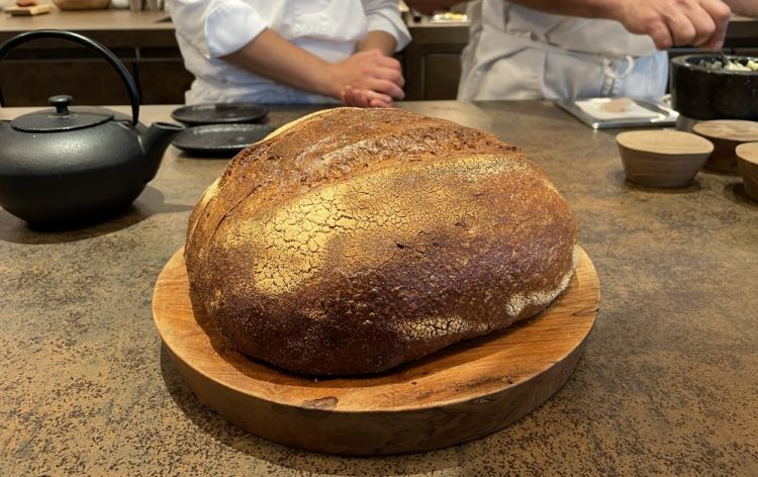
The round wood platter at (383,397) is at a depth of 63cm.
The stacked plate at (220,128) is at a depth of 117cm.
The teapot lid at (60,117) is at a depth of 89cm.
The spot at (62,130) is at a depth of 87cm.
